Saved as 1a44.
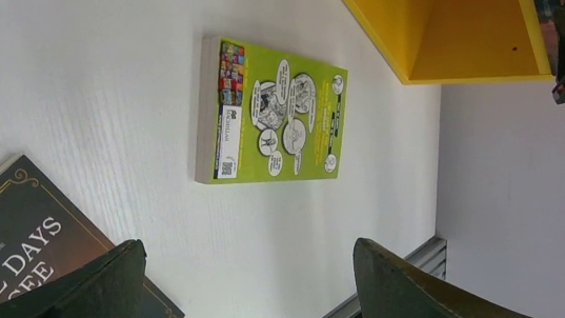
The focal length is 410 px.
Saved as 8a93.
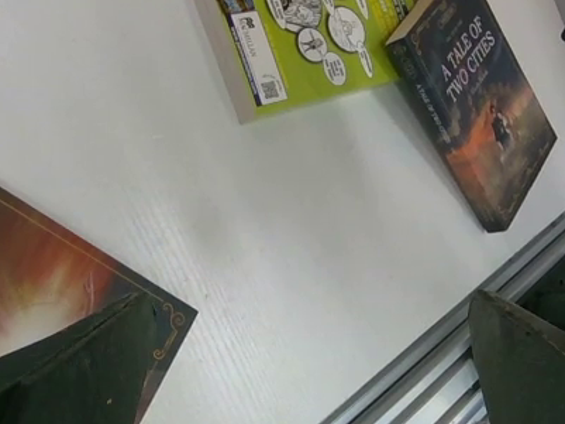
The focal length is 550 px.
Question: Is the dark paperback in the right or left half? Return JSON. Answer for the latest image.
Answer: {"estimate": "right"}

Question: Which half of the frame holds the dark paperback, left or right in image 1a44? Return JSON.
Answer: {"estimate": "left"}

